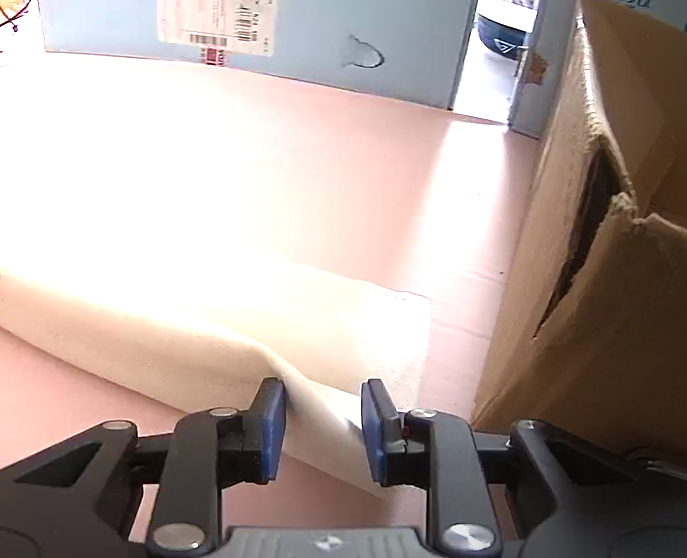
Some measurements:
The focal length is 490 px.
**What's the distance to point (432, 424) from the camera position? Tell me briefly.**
Point (432, 424) is at a depth of 9.9 centimeters.

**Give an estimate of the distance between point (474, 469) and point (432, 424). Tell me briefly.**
distance from point (474, 469) to point (432, 424) is roughly 2.1 centimeters

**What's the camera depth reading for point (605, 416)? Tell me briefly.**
The scene depth at point (605, 416) is 12.1 centimeters.

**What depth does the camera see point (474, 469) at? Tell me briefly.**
From the lens, point (474, 469) is about 7.8 centimeters away.

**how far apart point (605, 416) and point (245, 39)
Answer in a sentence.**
Point (245, 39) lies at a distance from point (605, 416) of about 41.7 centimeters.

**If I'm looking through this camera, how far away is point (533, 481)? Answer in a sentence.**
As far as I can tell, point (533, 481) is 7.5 centimeters from the camera.

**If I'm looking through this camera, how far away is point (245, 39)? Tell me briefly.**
The picture puts point (245, 39) at a depth of 40.7 centimeters.

